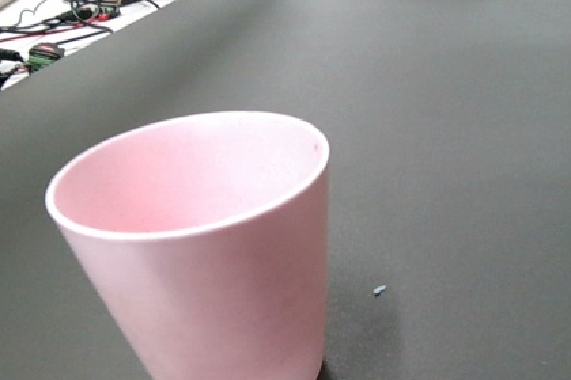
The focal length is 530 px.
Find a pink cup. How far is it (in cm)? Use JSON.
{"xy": [192, 216], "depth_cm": 18.5}
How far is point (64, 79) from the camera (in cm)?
55.3
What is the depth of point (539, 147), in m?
0.321
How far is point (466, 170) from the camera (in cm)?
30.2
